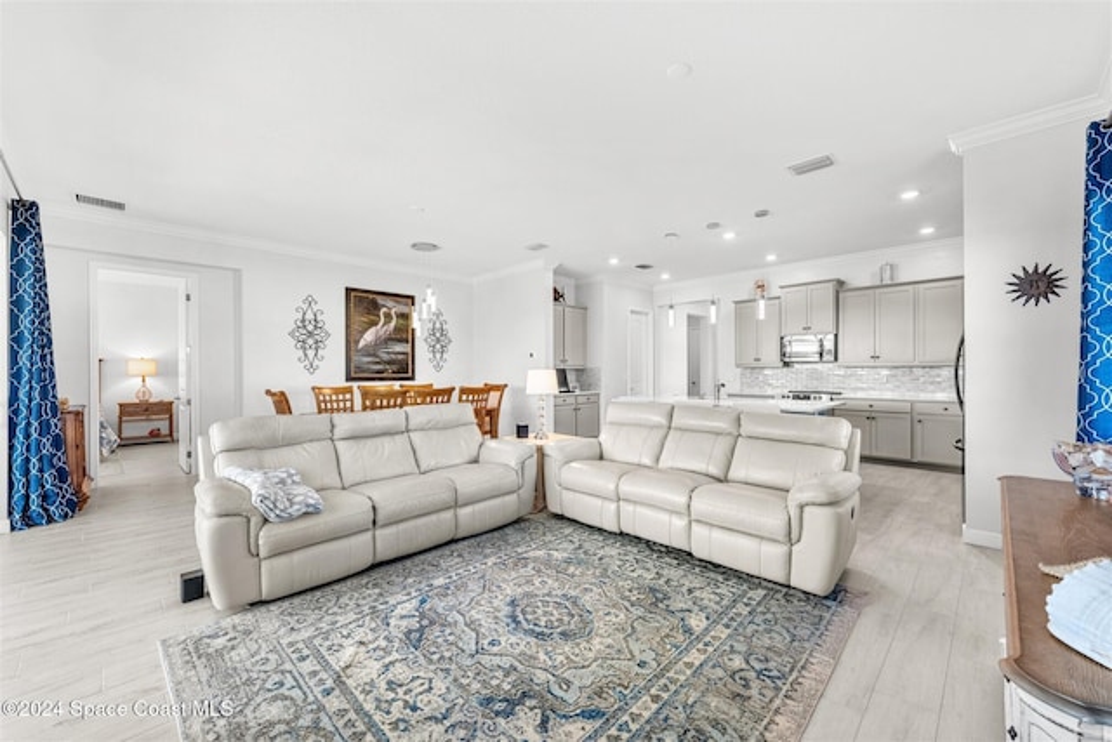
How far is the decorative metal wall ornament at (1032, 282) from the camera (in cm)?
306.6
